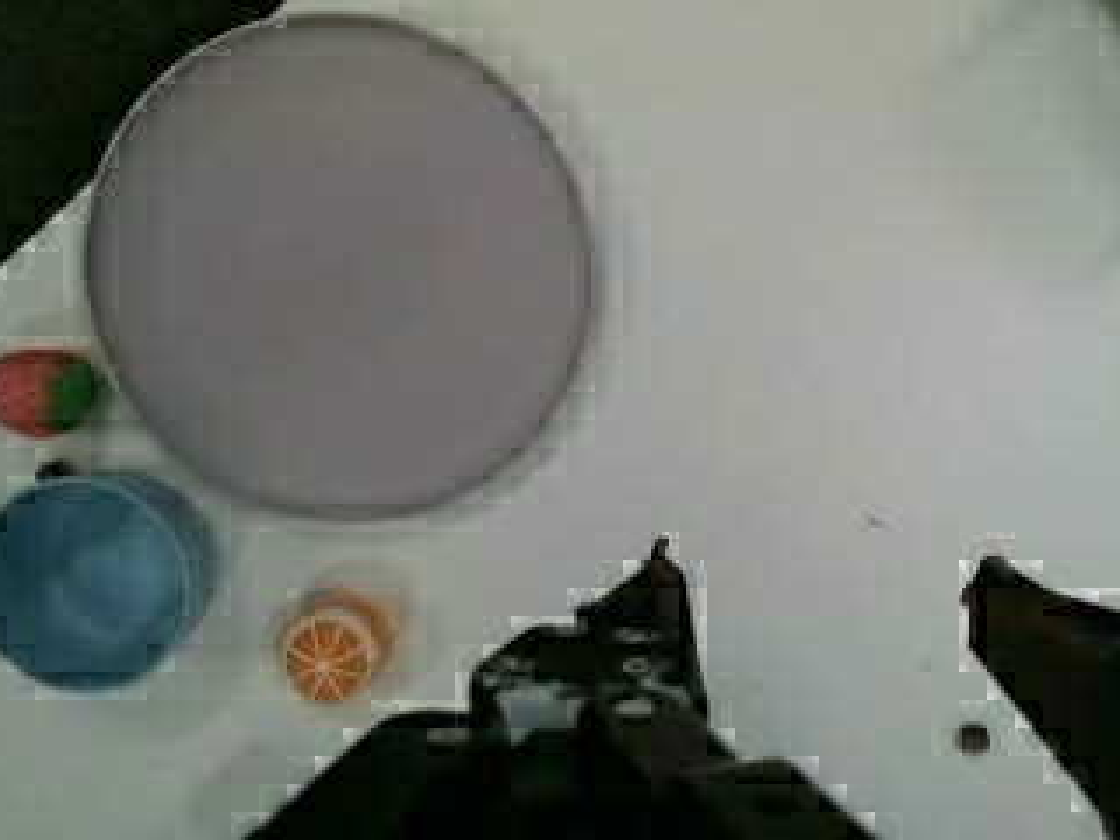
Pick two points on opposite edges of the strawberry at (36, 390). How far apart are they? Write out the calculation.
Actual size ≈ 4.1 cm
Edge pixels: (36, 351), (36, 439)
Size in the image = 439 - 351 = 88 px
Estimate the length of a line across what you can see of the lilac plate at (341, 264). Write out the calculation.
Actual size ≈ 24.1 cm
Edge pixels: (85, 266), (593, 266)
Size in the image = 593 - 85 = 508 px
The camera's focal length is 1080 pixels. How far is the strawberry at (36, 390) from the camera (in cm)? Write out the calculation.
Depth = focal length × actual size / size in the image = 1080 × 4.1 / 88 = 50.3 cm
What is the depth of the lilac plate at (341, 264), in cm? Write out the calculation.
Depth = focal length × actual size / size in the image = 1080 × 24.1 / 508 = 51.2 cm
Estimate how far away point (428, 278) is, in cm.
53.0
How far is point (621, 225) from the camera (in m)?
0.534
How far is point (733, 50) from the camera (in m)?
0.538
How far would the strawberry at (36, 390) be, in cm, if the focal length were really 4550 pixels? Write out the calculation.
Depth = focal length × actual size / size in the image = 4550 × 4.1 / 88 = 212.0 cm
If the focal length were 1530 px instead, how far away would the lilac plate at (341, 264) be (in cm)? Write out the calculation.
Depth = focal length × actual size / size in the image = 1530 × 24.1 / 508 = 72.6 cm
